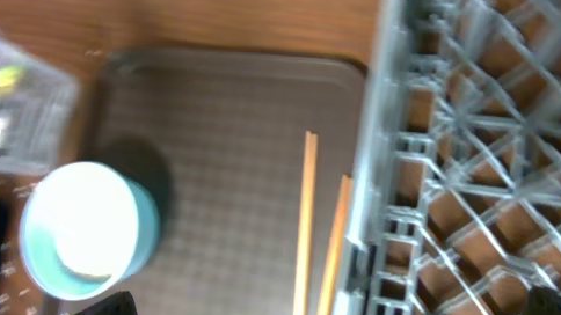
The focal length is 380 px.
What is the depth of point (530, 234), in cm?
28.6
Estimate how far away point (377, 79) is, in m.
0.230
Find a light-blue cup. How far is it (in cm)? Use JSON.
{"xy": [88, 236], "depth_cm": 35.7}
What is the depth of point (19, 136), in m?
0.352
